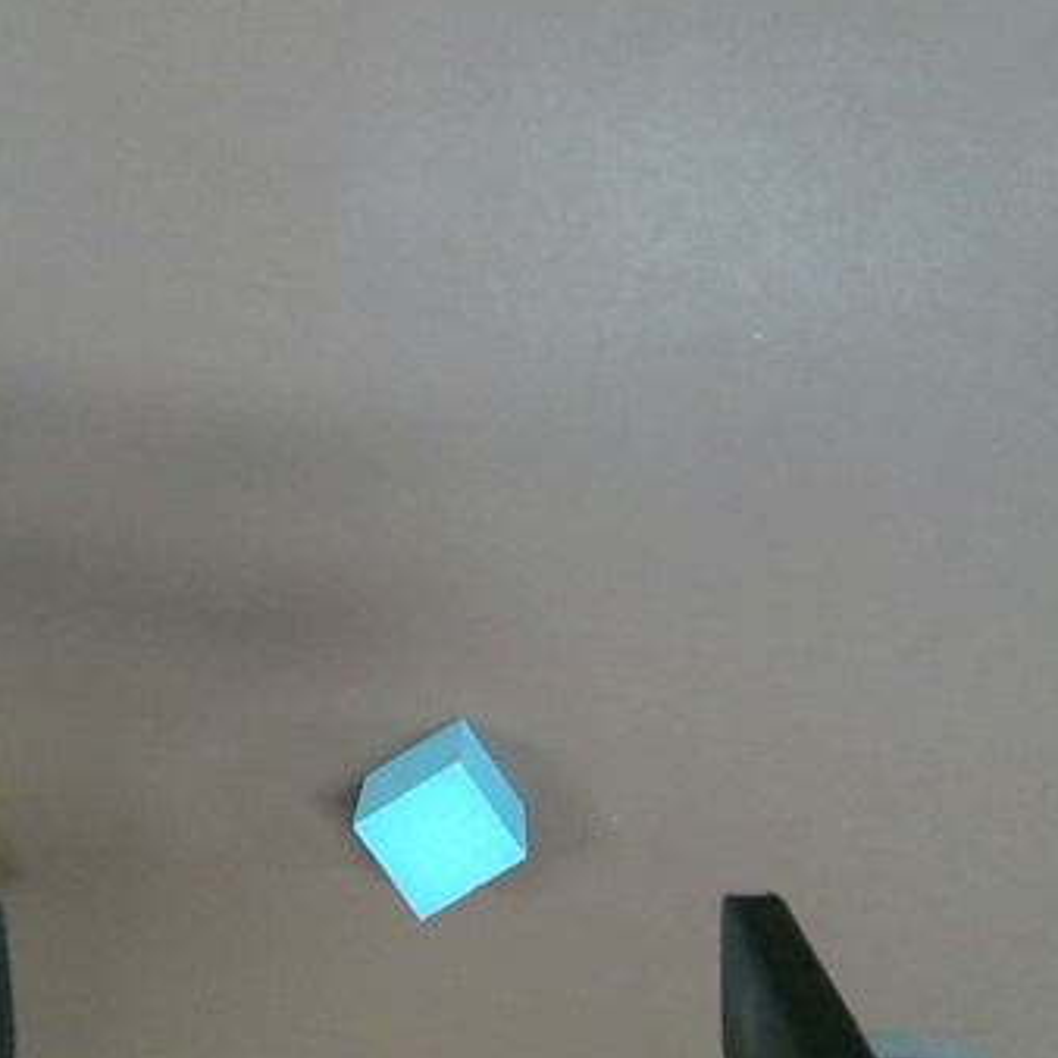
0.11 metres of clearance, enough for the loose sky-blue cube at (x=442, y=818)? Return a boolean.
true
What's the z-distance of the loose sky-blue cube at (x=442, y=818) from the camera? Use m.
Approximately 0.571 metres.
